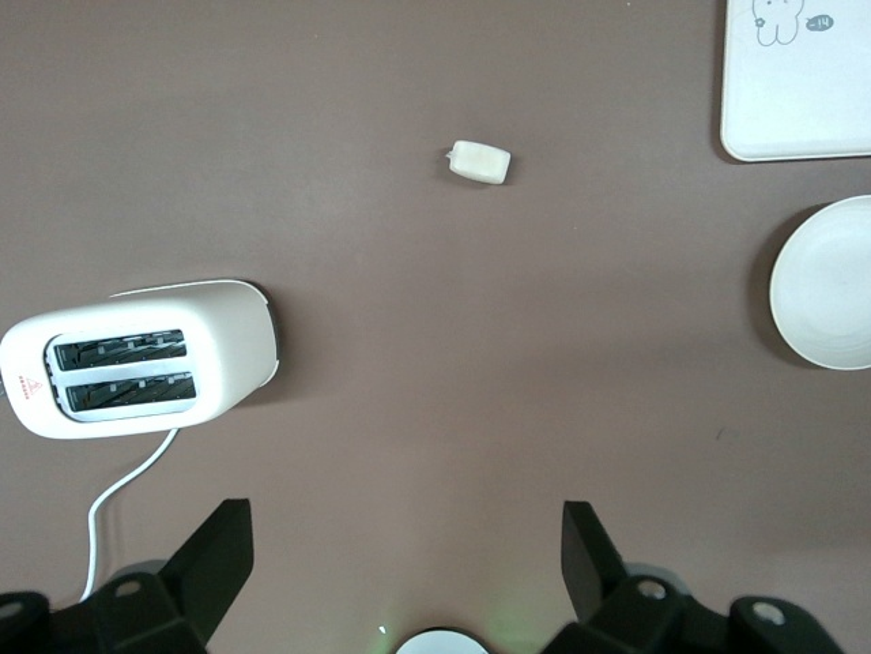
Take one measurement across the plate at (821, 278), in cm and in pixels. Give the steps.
Physical size ≈ 17.8 cm
Edge pixels: (820, 211), (820, 364)
Apparent size = 364 - 211 = 153 px
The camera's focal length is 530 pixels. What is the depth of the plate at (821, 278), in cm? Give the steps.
Depth = focal length × physical size / apparent size = 530 × 17.8 / 153 = 61.7 cm
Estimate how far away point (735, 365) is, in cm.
64.5
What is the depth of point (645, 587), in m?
0.10
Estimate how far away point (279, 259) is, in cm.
63.5
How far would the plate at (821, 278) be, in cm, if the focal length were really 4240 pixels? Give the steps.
Depth = focal length × physical size / apparent size = 4240 × 17.8 / 153 = 493.3 cm
